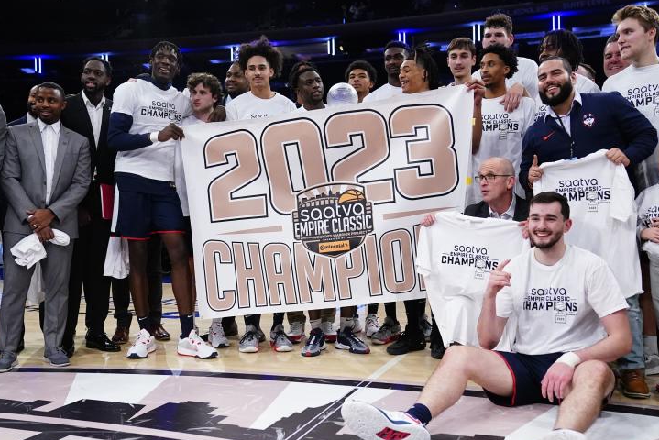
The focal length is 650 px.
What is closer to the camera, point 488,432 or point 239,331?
point 488,432

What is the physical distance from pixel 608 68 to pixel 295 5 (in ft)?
48.6

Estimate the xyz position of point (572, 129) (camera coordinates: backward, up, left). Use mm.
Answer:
(-3511, 481, -1296)

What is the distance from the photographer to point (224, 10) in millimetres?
19640

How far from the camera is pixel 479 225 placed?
361 centimetres

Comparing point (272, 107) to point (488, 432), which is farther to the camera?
point (272, 107)

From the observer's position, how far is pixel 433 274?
12.4 ft

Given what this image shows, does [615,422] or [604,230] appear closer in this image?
[615,422]

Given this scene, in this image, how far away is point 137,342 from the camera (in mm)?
4225

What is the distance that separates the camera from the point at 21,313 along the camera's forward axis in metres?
3.99

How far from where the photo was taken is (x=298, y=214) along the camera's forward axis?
4.23m

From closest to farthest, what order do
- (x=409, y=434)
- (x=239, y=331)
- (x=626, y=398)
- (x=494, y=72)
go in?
(x=409, y=434)
(x=626, y=398)
(x=494, y=72)
(x=239, y=331)

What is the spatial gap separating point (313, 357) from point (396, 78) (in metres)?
2.32

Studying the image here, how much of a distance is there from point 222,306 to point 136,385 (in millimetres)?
904

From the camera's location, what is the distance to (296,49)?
678 inches

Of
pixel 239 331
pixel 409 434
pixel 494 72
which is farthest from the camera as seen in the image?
pixel 239 331

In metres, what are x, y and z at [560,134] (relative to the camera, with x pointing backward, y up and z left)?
(-3.54, 0.46, -1.24)

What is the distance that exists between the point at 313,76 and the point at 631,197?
7.13 feet

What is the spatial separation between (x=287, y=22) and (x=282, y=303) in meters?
14.7

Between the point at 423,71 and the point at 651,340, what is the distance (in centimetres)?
216

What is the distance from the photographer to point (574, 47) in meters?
4.33

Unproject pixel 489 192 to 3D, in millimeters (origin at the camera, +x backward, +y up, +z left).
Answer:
(-3623, 154, -887)

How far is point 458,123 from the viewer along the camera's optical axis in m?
4.11
